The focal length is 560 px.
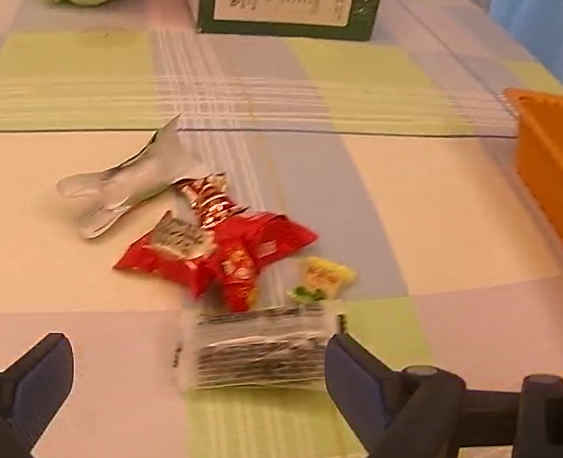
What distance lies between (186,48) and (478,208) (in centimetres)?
31.7

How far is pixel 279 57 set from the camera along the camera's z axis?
559 millimetres

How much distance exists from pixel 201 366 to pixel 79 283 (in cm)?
9.5

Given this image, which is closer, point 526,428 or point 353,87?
point 526,428

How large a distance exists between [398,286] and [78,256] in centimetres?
20.7

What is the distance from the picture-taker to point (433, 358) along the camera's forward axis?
0.330 metres

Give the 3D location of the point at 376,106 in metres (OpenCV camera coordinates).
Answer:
(0.092, -0.114, 0.523)

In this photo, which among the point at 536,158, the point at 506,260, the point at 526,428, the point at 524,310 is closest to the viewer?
the point at 526,428

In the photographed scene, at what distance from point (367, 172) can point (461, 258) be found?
0.105m

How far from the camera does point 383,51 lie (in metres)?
0.620

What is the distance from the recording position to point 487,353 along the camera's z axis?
340 mm

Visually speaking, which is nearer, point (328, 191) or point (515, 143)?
point (328, 191)

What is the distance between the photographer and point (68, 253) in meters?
0.331

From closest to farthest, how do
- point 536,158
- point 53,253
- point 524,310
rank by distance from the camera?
point 53,253 < point 524,310 < point 536,158

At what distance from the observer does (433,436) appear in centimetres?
8.0

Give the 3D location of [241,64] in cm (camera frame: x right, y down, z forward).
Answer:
(-3.7, -15.9, 53.2)

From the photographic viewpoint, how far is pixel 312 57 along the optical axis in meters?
0.571

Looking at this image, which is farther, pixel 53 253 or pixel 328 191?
pixel 328 191

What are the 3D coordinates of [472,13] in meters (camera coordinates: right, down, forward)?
(0.305, -0.325, 0.797)

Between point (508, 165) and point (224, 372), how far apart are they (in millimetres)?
356

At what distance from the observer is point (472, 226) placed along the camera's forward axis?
0.428 meters

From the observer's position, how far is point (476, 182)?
1.547ft

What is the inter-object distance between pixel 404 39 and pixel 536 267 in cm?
36.3
